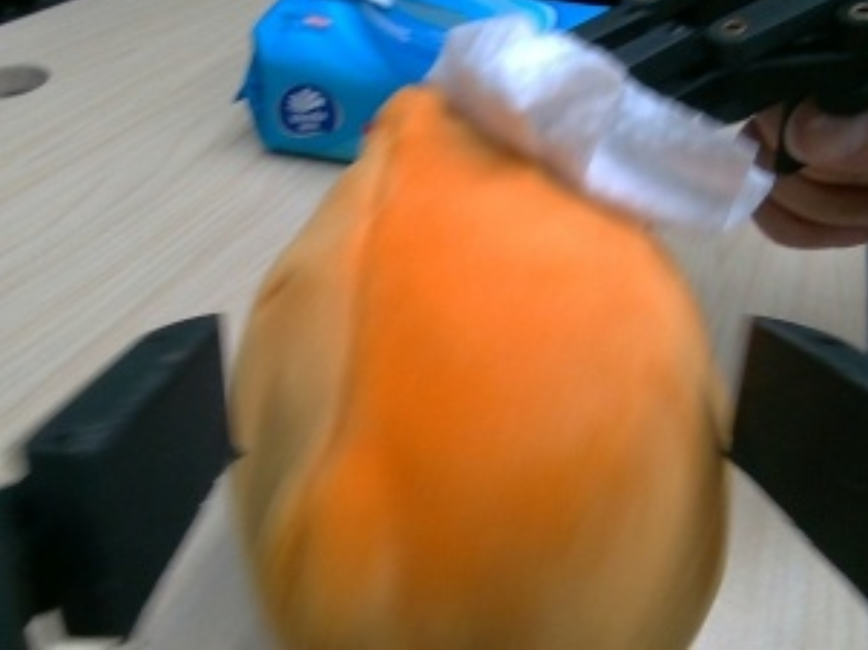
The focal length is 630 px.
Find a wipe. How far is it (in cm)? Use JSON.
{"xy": [541, 90], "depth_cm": 10.5}
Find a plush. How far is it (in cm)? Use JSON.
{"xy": [478, 398], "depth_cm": 9.2}
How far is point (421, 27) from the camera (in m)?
0.327
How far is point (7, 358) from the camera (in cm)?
24.4
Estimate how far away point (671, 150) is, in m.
0.109
